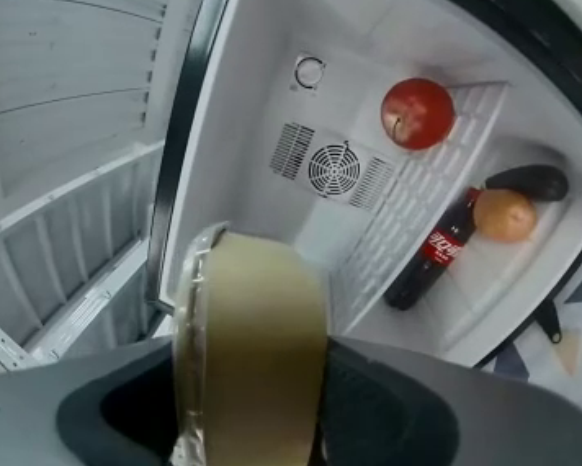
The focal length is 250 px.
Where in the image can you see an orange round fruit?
[509, 218]

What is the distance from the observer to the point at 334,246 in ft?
1.482

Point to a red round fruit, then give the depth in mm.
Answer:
(419, 112), 228 mm

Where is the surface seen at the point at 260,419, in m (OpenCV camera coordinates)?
(-0.009, 0.065, 0.075)

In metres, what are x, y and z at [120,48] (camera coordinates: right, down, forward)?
(-1.415, -1.585, 1.469)

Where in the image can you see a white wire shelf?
[452,172]

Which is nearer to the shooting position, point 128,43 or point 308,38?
point 308,38

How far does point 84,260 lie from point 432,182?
4.338 ft

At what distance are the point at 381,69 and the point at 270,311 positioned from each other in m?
0.361

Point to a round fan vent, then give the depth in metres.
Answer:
[334, 172], 0.381 metres

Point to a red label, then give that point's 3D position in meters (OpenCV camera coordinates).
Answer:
(437, 247), at (0.235, 0.025, 0.376)

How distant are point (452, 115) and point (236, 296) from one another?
284 millimetres

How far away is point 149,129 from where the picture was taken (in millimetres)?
2416

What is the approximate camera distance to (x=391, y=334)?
0.392 metres

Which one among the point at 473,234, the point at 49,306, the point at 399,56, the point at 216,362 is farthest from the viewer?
the point at 49,306

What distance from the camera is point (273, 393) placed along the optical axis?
0.076 m

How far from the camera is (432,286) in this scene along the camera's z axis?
0.418m

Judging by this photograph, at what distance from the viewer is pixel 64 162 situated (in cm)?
138.9

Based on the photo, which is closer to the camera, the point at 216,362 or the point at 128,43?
the point at 216,362

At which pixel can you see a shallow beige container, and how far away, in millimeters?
(255, 350), 75 millimeters

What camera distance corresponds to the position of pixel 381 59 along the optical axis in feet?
0.905

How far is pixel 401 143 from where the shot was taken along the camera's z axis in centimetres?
26.4

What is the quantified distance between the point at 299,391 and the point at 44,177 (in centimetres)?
209.2
